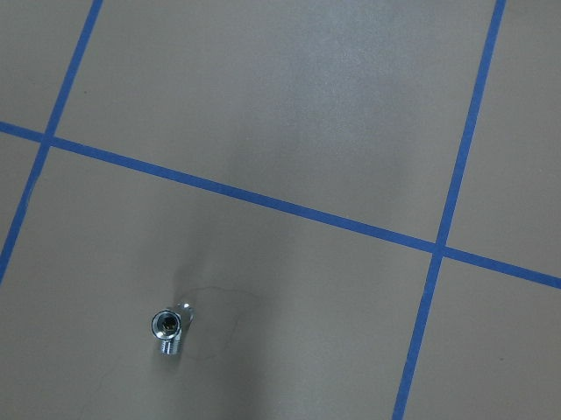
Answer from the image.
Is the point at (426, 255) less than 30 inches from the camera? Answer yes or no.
yes

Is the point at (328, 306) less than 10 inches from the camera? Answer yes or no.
no

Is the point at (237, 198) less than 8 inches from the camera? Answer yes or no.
no

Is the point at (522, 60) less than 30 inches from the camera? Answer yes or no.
yes

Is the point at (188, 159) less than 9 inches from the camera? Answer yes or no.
no

